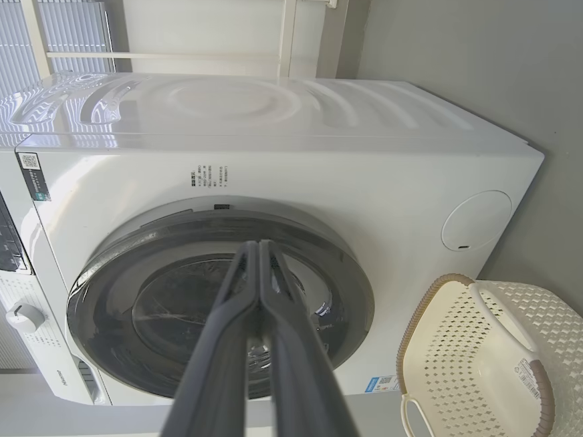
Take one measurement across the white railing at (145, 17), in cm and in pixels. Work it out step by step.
True size ≈ 73.9 cm
Opposite edges: (24, 17), (295, 17)
Size in pixels = 295 − 24 = 271 px
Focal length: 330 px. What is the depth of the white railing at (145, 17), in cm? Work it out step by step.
Distance = focal length × true size / size in pixels = 330 × 73.9 / 271 = 90.0 cm
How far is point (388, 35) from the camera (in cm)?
82.9
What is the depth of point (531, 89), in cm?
44.9
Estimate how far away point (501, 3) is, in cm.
48.8
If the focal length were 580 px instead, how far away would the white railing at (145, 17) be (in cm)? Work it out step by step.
Distance = focal length × true size / size in pixels = 580 × 73.9 / 271 = 158.2 cm
